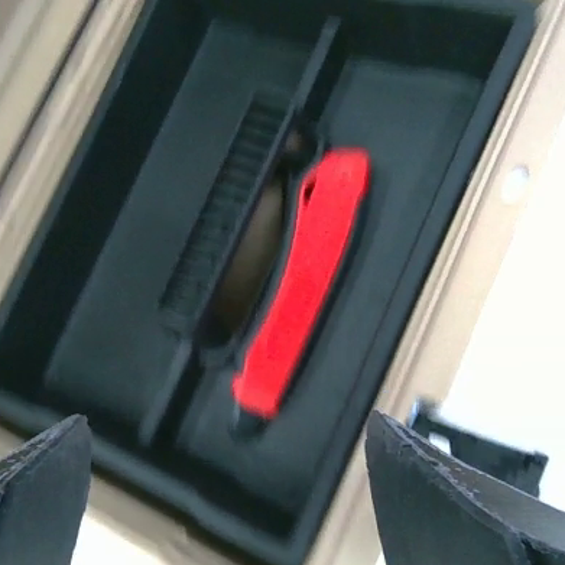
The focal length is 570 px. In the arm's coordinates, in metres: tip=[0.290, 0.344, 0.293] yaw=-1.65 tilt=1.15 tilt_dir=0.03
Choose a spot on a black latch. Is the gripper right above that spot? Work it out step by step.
Black latch: pixel (519, 468)
Spot straight below the gripper: (306, 466)
Error right in the image ≈ 0.097 m
Error up in the image ≈ -0.004 m
Image right, in the arm's axes = (cos(yaw), sin(yaw)) = (cos(-1.65), sin(-1.65)) = (-0.079, -0.997)
Image up, in the arm's axes = (-sin(yaw), cos(yaw)) = (0.997, -0.079)
Move = error right × image right + error up × image up = 0.097 × (-0.079, -0.997) + (-0.004) × (0.997, -0.079) = (-0.012, -0.096) m
Target = tip + move = (0.290, 0.344) + (-0.012, -0.096) = (0.278, 0.248) m
Length of the move = √((-0.012)² + (-0.096)²) = 0.097 m
Lined up (within 0.02 m)? 0.097 ≥ 0.02, so no
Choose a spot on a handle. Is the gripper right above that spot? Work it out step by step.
Handle: pixel (333, 191)
Spot straight below the gripper: (306, 466)
Error right in the image ≈ 0.021 m
Error up in the image ≈ 0.137 m
Image right, in the arm's axes = (cos(yaw), sin(yaw)) = (cos(-1.65), sin(-1.65)) = (-0.079, -0.997)
Image up, in the arm's axes = (-sin(yaw), cos(yaw)) = (0.997, -0.079)
Move = error right × image right + error up × image up = 0.021 × (-0.079, -0.997) + 0.137 × (0.997, -0.079) = (0.135, -0.032) m
Target = tip + move = (0.290, 0.344) + (0.135, -0.032) = (0.425, 0.312) m
Length of the move = √(0.135² + (-0.032)²) = 0.139 m
Lined up (within 0.02 m)? 0.139 ≥ 0.02, so no
